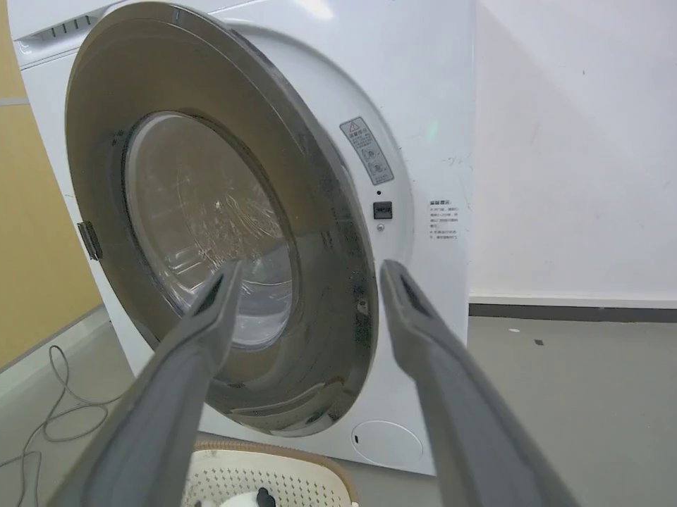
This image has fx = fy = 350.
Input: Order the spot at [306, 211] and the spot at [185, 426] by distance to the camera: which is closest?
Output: spot at [185, 426]
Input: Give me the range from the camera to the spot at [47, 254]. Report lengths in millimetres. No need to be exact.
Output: 987
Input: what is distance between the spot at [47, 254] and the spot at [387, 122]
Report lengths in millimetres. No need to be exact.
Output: 1152
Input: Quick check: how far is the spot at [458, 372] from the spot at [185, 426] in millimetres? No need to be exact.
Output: 57
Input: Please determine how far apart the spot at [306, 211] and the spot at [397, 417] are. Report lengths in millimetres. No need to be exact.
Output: 429
